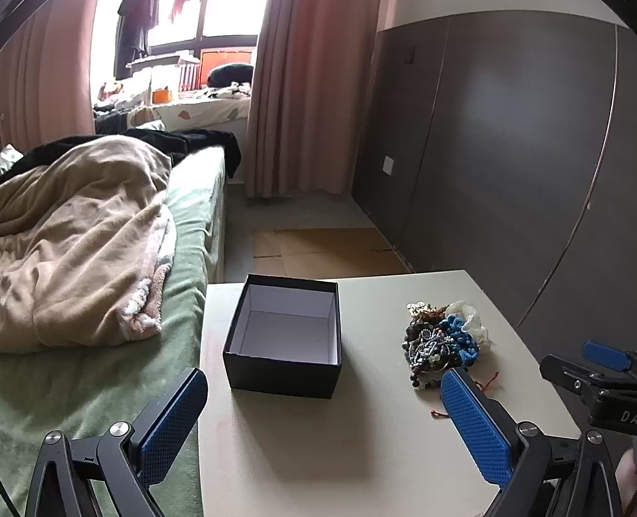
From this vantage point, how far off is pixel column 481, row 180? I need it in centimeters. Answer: 79.1 cm.
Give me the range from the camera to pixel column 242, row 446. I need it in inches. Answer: 7.8 in.
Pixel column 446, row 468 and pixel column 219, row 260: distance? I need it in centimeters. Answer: 73.0 cm.
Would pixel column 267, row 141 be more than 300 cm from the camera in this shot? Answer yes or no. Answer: No.
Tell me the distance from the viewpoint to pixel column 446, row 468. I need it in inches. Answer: 7.4 in.
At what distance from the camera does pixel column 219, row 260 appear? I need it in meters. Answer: 0.764 m.
